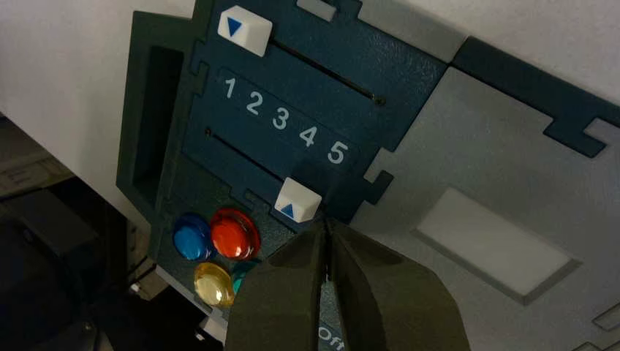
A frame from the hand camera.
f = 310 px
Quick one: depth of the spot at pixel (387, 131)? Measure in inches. ~4.9 inches
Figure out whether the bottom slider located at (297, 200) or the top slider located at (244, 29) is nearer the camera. The top slider
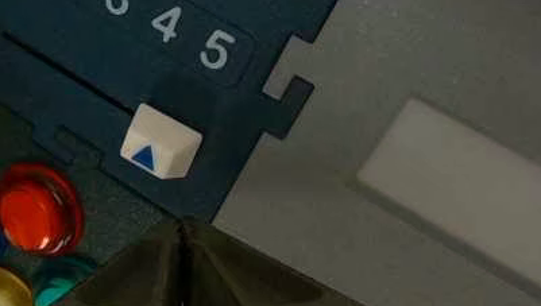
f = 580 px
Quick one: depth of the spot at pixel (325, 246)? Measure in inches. ~6.2 inches
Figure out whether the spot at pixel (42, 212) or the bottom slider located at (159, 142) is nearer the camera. The bottom slider located at (159, 142)
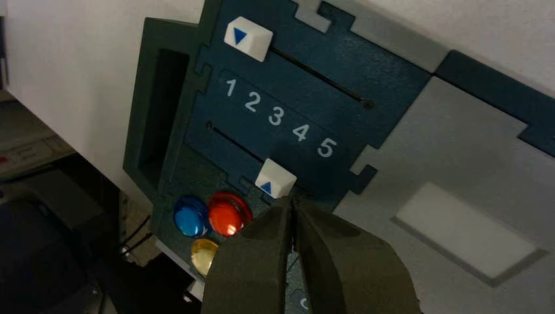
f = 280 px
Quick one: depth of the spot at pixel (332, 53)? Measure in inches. ~4.8 inches
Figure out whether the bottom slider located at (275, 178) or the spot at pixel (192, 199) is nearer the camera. The bottom slider located at (275, 178)
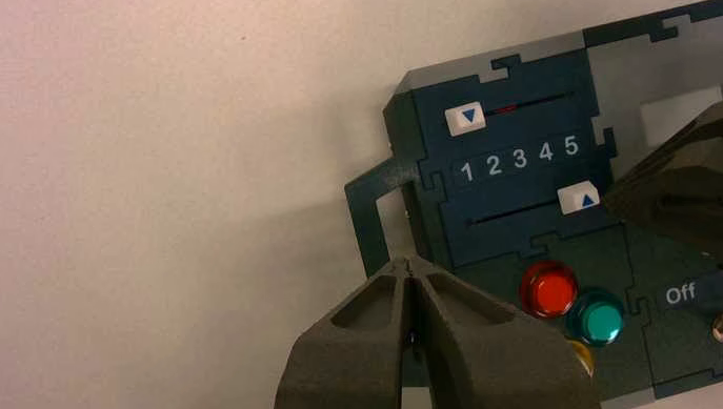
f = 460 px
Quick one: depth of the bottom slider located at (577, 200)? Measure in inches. ~9.5 inches
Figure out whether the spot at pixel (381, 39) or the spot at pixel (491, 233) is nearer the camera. The spot at pixel (491, 233)
